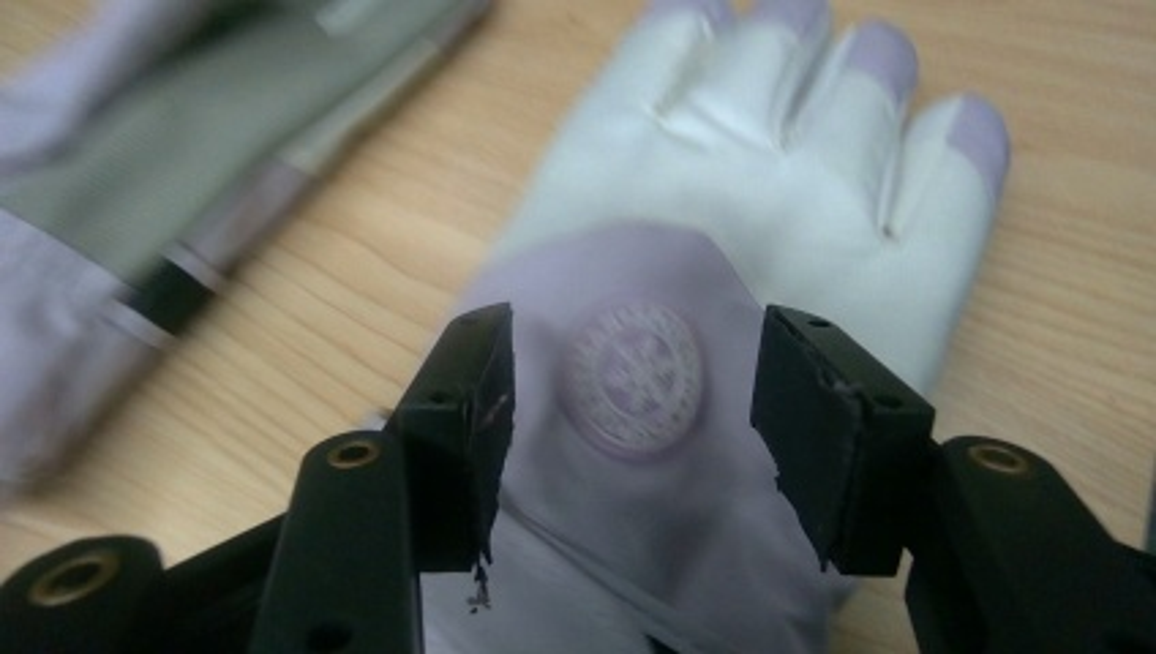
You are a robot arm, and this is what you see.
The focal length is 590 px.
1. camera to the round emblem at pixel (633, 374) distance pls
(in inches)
The round emblem at pixel (633, 374) sits about 5.5 inches away.
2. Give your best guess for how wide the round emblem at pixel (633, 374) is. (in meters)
0.033 meters, roughly.
